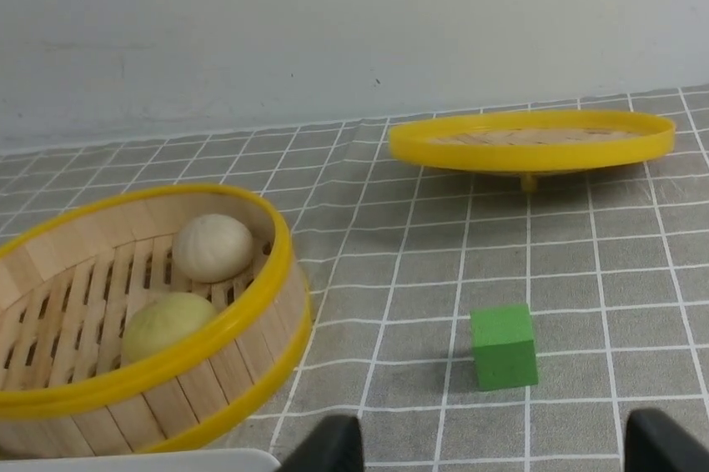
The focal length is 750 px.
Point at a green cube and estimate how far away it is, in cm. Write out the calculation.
Location: (501, 323)
Endpoints: (498, 307), (508, 387)
Span in the image = sqrt((508 - 498)^2 + (387 - 307)^2) = 81 px
Physical span: about 4.6 cm
Distance from the camera = focal length * physical span / span in the image = 750 * 4.6 / 81 = 42.6 cm
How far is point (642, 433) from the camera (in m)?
0.11
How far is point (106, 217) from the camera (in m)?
0.56
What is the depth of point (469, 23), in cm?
71.2
